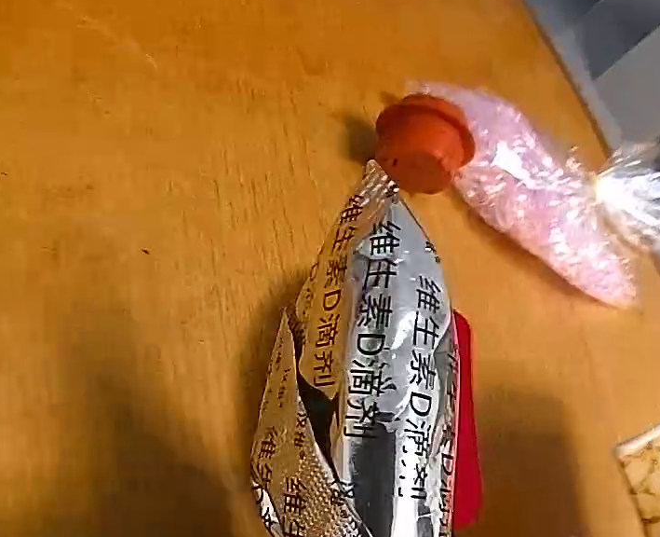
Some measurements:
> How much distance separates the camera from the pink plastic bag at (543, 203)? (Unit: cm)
27 cm
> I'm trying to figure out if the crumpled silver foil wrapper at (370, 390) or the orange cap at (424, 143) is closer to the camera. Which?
the crumpled silver foil wrapper
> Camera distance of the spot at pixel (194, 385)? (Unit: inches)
6 in
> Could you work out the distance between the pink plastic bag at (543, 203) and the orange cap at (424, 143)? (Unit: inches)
3 in
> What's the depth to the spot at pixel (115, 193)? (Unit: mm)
186 mm
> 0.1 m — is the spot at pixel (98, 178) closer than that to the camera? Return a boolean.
false
